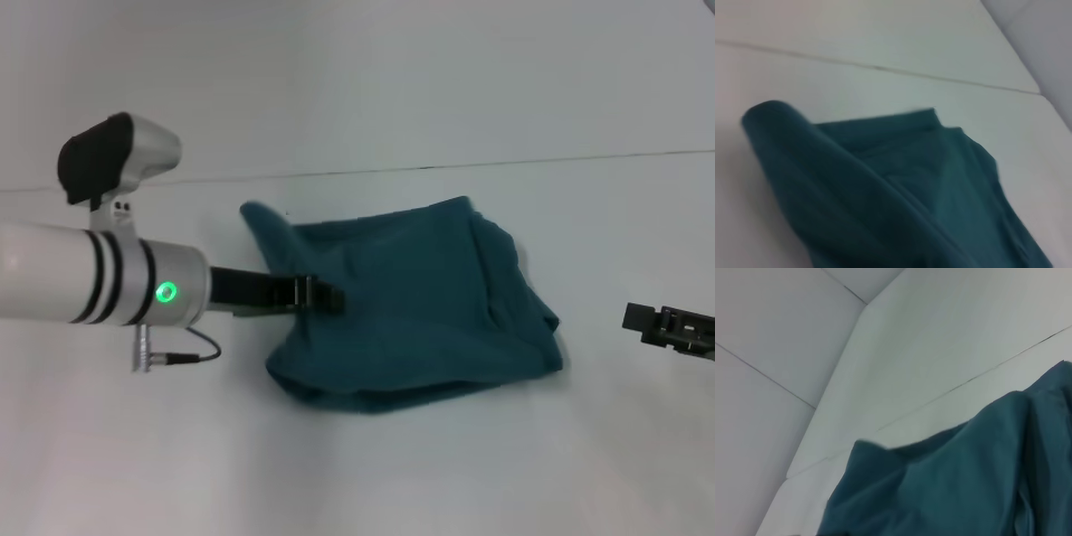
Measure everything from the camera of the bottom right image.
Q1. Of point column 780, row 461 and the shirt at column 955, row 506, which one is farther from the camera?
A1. Point column 780, row 461.

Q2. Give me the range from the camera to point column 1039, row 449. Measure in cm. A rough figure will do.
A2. ~37 centimeters.

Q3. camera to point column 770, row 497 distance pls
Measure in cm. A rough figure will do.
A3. ~100 centimeters.

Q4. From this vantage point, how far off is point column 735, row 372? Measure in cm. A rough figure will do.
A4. ~105 centimeters.

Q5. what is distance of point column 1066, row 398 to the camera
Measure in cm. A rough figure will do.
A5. ~39 centimeters.

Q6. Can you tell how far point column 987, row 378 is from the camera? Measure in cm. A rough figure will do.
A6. ~53 centimeters.

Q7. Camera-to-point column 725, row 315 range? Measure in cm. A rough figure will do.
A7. ~107 centimeters.

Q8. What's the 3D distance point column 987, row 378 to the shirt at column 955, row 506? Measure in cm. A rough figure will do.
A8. ~19 centimeters.

